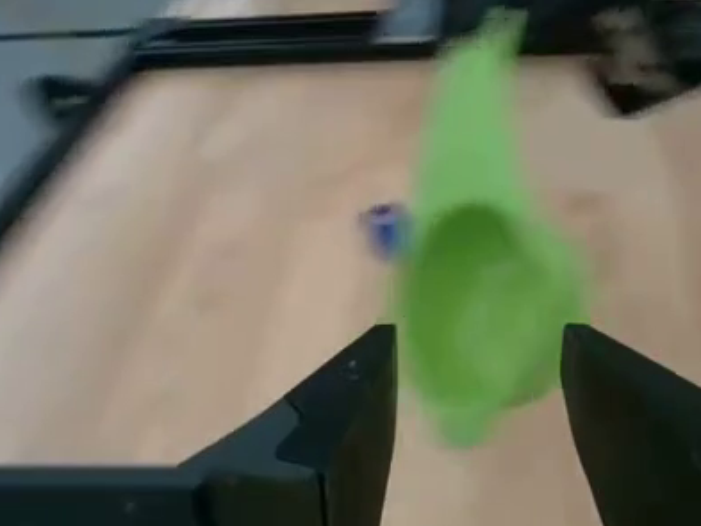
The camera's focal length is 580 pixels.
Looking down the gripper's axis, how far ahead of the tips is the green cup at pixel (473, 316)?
1.4 in
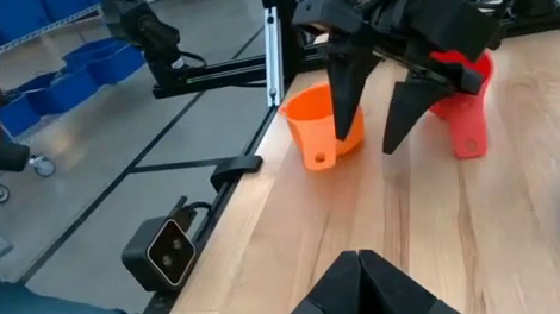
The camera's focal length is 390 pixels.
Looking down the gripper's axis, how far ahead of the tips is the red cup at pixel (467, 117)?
10.5 in
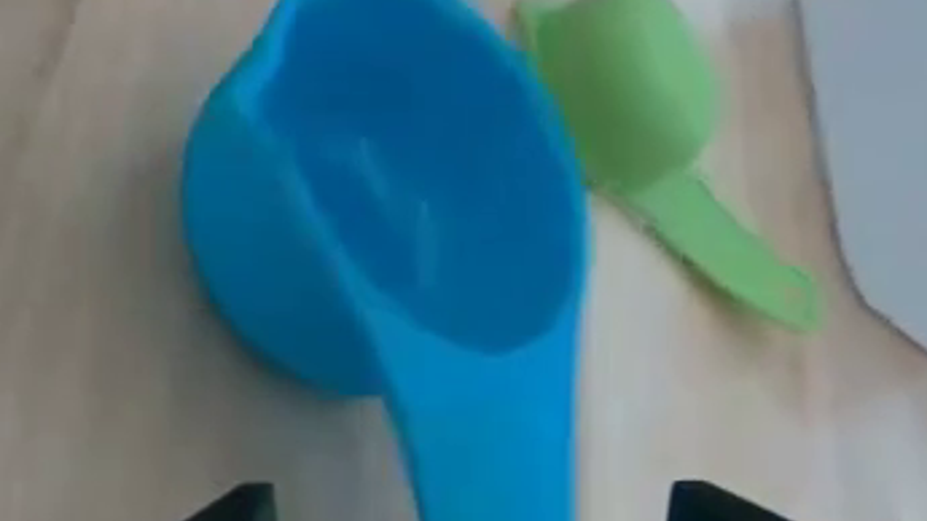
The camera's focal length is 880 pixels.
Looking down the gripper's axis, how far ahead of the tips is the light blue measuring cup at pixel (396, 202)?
3.1 in
